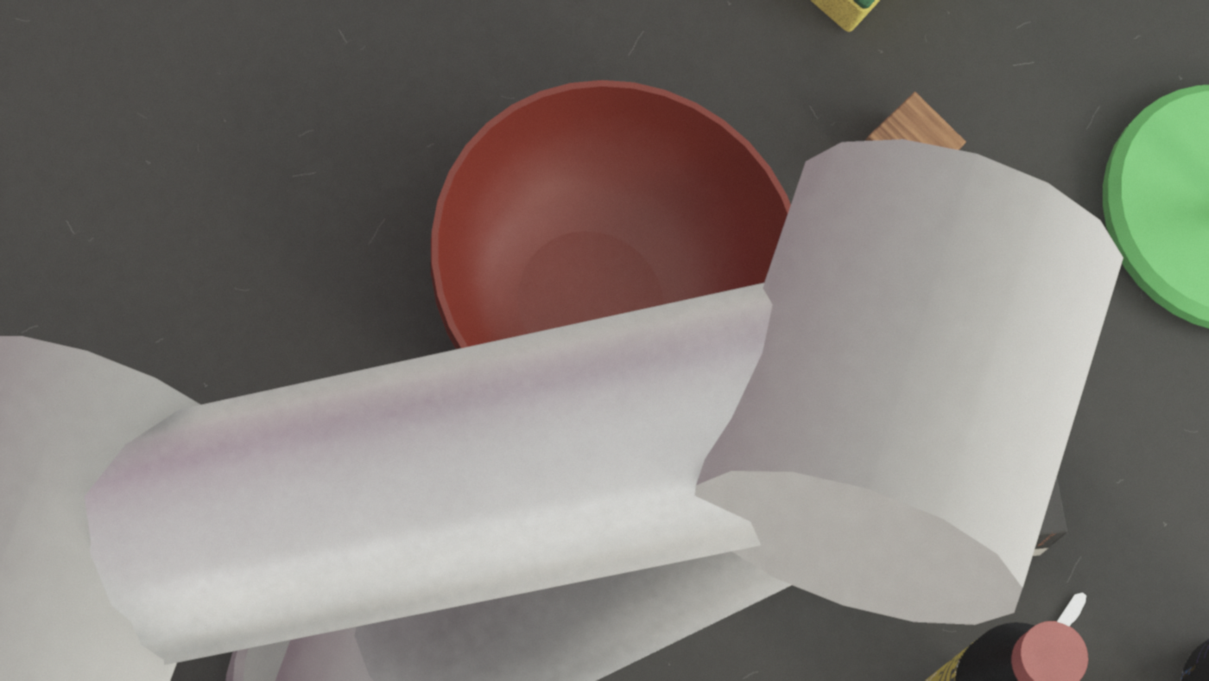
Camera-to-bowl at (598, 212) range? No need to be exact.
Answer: Roughly 2.0 meters.
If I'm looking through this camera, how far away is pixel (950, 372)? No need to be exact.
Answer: Roughly 1.3 meters.
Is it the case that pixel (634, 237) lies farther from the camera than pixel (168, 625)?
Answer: Yes.
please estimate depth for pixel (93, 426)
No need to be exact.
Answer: Roughly 1.4 meters.
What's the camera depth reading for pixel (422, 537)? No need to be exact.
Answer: Roughly 1.3 meters.
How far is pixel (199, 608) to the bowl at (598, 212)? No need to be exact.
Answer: Roughly 0.6 meters.
